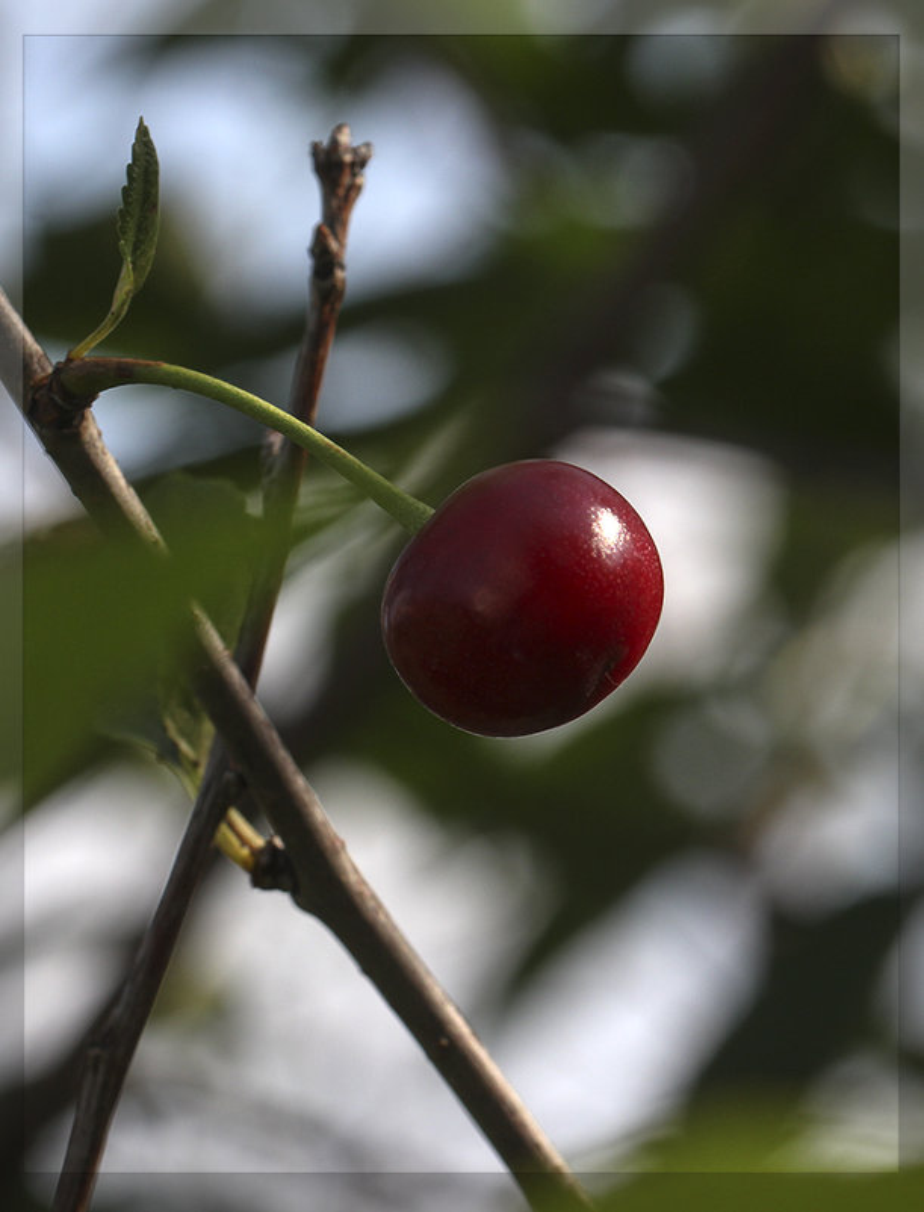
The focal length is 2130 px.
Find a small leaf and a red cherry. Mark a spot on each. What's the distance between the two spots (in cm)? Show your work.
Small leaf: pixel (132, 233), depth ≈ 15.4 cm
Red cherry: pixel (524, 598), depth ≈ 15.6 cm
Offset across the image ≈ 3.9 cm
Depth offset = 15.6 − 15.4 = 0.2 cm
Straight-line distance = √(offset across the image² + depth offset²) = √(3.9² + 0.2²) = 3.9 cm
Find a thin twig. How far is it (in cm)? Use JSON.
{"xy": [251, 648], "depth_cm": 17.2}
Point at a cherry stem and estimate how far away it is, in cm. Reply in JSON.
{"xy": [250, 406], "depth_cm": 14.6}
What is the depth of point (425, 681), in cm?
15.9
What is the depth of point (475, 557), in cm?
15.6
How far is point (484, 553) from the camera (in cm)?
15.6
